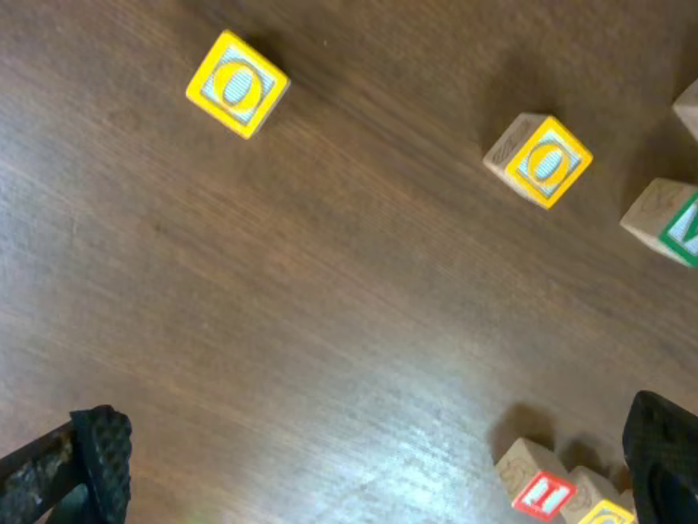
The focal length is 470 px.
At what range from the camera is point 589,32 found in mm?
221

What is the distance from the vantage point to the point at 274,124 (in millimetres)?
227

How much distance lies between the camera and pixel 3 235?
0.779 feet

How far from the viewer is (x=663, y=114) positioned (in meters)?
0.236

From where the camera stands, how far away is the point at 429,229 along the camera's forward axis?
24.9cm

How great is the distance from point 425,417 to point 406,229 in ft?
0.393

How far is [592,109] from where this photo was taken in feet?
0.765

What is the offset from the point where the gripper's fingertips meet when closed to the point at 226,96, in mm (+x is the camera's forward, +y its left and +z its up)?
(98, 52, 101)

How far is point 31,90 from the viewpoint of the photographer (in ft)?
0.711

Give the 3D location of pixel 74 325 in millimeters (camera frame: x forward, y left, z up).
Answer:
(256, 147, -34)

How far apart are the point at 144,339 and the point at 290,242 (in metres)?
0.098

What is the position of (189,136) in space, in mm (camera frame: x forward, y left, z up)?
(227, 76, 60)

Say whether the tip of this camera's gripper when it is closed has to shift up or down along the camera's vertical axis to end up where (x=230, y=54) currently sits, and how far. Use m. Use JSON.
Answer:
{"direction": "up", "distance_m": 0.116}

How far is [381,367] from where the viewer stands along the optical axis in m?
0.274

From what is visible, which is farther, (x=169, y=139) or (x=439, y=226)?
(x=439, y=226)

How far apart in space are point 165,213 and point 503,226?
0.575 ft

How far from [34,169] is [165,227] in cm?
6.5

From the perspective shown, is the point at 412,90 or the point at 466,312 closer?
the point at 412,90

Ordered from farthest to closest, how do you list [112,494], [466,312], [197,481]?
[197,481] > [466,312] > [112,494]

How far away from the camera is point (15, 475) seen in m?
0.067

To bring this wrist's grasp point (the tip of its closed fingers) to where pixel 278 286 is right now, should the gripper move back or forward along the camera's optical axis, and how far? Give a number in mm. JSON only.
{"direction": "forward", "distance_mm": 159}

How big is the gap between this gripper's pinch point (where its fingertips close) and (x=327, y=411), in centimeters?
19.5

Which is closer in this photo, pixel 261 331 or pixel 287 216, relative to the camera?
pixel 287 216

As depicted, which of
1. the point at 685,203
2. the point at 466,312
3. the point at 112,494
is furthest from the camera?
the point at 466,312

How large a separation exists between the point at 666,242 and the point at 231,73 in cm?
21.7

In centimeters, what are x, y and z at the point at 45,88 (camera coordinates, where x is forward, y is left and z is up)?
(21.7, 13.8, 7.9)

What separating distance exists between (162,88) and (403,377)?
0.198m
